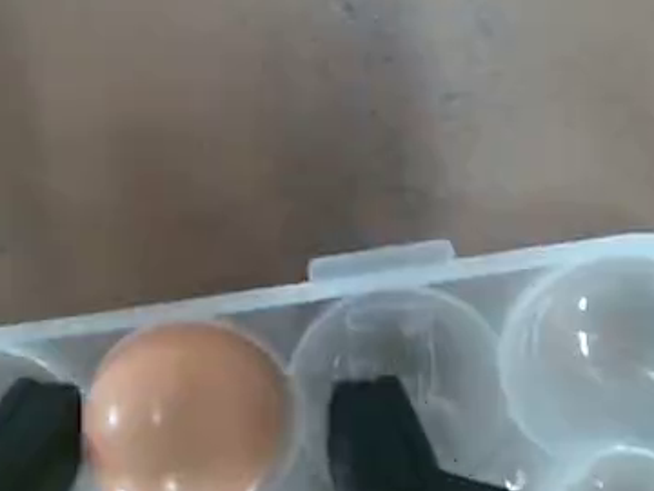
<question>Compare the spot at pixel (109, 271) with the spot at pixel (213, 457): which one is closer to the camera?</question>
<answer>spot at pixel (213, 457)</answer>
<question>Estimate how far from the lens the spot at pixel (24, 424) is. I need it in cm.</question>
<answer>12</answer>
<question>Compare the depth of the spot at pixel (238, 151) and the spot at pixel (15, 424); which is closer to the camera?</question>
<answer>spot at pixel (15, 424)</answer>
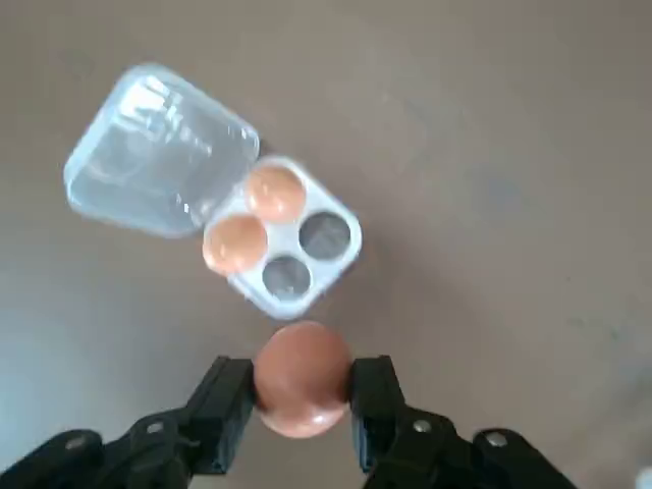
<question>Compare the spot at pixel (181, 16) with the spot at pixel (365, 383): which one is closer to the camera?</question>
<answer>spot at pixel (365, 383)</answer>
<question>Estimate how far from the lens the spot at pixel (30, 132) is. I need it in cm.</question>
<answer>35</answer>
